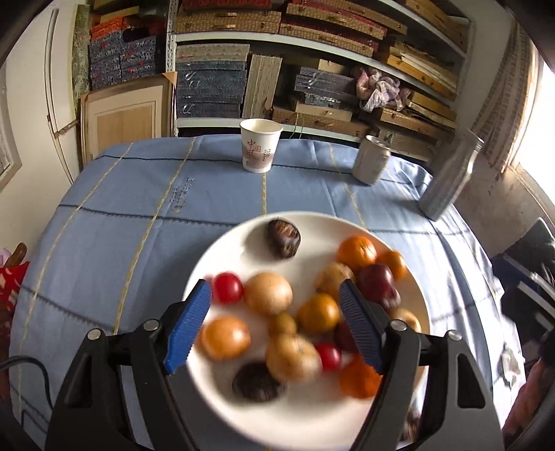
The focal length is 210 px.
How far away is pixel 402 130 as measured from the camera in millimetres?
1073

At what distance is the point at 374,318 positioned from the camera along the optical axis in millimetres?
76

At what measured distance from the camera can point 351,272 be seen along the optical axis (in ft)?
0.668

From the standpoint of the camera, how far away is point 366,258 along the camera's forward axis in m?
0.214

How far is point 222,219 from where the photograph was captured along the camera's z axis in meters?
0.282

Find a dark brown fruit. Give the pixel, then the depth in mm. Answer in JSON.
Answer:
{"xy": [283, 238], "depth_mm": 230}

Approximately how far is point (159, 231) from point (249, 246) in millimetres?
127

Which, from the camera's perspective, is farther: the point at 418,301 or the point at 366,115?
the point at 366,115

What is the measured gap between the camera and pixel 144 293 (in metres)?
0.191

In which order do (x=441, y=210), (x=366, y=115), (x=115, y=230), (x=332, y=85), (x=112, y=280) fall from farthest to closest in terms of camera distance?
(x=366, y=115) > (x=332, y=85) > (x=441, y=210) > (x=115, y=230) > (x=112, y=280)

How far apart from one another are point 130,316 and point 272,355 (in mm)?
152

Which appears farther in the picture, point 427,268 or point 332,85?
point 332,85

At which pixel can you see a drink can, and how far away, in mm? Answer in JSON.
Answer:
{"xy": [372, 159], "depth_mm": 362}

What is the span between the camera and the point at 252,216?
0.965 feet

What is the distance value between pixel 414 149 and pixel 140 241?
1.577 m

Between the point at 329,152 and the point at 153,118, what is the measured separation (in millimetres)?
952

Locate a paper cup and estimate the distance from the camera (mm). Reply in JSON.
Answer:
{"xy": [260, 145], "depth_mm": 327}

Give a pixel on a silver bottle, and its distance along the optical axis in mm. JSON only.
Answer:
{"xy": [449, 178], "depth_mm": 306}

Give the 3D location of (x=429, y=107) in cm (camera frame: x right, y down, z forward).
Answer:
(100.6, -79.1, 94.0)

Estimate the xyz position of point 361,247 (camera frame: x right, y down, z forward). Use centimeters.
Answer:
(9.5, 2.0, 21.8)

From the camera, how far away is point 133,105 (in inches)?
31.62

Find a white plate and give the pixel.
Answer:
[312,419]
